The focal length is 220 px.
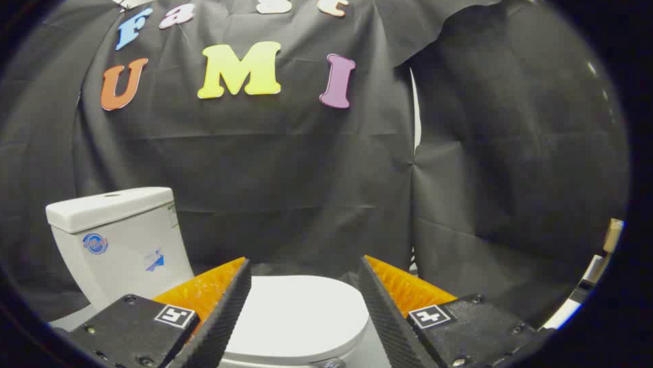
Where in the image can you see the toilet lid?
(295, 315)

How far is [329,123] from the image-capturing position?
102.7 cm

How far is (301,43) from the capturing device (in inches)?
34.82

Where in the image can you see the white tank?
(118, 237)

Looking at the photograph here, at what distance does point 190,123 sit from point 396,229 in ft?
3.881

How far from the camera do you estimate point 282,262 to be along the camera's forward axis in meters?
1.102

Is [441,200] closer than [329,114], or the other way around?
[441,200]

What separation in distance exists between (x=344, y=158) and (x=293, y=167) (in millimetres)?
262

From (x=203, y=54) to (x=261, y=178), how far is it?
797 millimetres

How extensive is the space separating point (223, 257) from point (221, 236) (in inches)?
5.80

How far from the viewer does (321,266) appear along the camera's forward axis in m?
1.129

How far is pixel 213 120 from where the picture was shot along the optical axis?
2.879ft

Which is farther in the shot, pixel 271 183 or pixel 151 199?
pixel 271 183

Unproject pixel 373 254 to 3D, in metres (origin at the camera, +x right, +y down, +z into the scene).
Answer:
(0.259, 0.437, 1.114)

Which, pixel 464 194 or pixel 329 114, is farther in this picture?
pixel 329 114

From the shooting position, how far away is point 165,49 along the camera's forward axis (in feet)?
2.257

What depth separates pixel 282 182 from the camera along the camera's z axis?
3.379 ft

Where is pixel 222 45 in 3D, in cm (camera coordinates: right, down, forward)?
(-50.7, -79.6, 78.7)

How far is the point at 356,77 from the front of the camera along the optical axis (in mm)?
1007
